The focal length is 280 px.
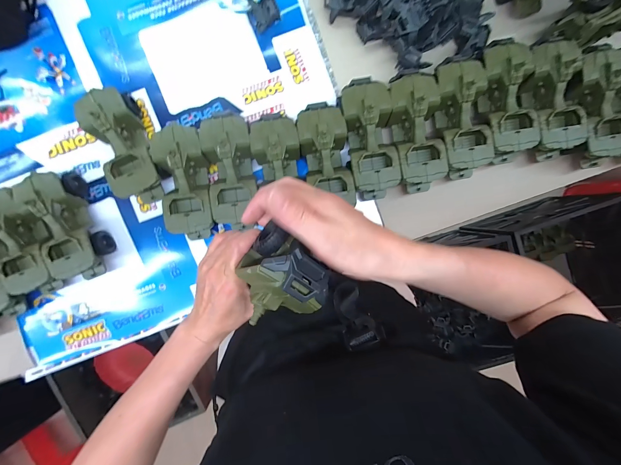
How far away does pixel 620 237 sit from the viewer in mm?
945

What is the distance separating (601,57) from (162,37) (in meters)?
0.73

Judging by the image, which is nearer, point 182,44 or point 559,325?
point 559,325

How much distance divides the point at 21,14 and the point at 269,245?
0.63 meters

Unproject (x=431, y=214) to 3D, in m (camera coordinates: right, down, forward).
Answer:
(0.332, -0.049, 0.761)

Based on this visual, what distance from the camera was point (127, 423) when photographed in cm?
26.5

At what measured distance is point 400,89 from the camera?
44.4 cm

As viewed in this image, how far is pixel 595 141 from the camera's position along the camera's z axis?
0.45 m

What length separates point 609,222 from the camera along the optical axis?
966 mm

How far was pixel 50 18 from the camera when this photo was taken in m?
0.48

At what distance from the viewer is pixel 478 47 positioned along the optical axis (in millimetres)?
487

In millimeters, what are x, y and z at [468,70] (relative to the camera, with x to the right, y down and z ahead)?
(248, -255, 434)

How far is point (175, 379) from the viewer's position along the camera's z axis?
0.28 meters

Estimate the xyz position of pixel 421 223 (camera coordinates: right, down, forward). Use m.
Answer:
(0.316, -0.024, 0.791)

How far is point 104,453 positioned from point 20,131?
22.50 inches

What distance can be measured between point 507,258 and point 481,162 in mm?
248

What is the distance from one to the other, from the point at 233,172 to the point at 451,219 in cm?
56.6

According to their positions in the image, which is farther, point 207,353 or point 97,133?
point 97,133

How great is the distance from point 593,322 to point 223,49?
62.2 cm

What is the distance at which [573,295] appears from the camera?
26.6 cm

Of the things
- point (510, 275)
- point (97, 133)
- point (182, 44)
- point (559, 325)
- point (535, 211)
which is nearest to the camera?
point (559, 325)

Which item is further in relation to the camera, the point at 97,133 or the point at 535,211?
the point at 535,211

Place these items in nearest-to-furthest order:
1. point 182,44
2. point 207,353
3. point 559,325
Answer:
point 559,325, point 207,353, point 182,44
